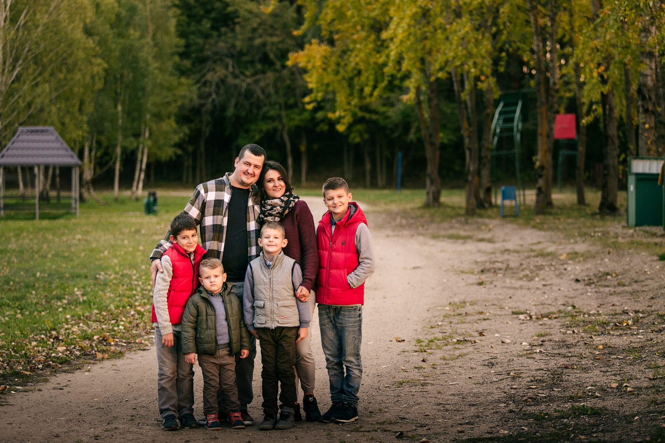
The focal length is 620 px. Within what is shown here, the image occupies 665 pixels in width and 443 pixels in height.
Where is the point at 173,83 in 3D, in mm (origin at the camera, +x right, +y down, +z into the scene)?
(-10420, -9043, 41031)

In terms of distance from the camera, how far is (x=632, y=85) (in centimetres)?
2084

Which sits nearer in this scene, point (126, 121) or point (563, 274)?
point (563, 274)

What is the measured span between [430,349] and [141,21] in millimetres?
34959

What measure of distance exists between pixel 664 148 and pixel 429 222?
795 cm

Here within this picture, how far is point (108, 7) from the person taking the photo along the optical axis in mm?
33812

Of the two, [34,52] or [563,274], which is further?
[34,52]

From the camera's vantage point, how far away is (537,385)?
5383 millimetres

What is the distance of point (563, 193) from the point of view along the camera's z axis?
36.4 meters

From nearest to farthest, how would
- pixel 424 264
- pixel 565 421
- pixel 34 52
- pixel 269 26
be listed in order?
pixel 565 421 < pixel 424 264 < pixel 34 52 < pixel 269 26

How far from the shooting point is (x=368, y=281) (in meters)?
11.7

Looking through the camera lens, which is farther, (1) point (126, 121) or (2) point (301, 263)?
(1) point (126, 121)

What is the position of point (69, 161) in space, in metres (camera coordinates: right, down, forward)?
(-10.96, -2.48, 25.98)

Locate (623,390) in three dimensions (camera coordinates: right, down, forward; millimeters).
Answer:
(2319, 1342, 4969)

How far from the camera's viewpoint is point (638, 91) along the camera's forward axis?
1521 cm

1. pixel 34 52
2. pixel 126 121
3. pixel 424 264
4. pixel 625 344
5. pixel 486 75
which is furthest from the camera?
pixel 126 121

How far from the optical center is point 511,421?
455cm

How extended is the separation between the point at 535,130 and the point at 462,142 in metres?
7.70

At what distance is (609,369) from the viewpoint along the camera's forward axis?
565 centimetres

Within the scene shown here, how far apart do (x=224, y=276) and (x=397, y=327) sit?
3978mm

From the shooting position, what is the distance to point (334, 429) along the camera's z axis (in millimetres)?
4608

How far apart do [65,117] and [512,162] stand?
36.7 metres

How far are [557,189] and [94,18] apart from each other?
29.2m
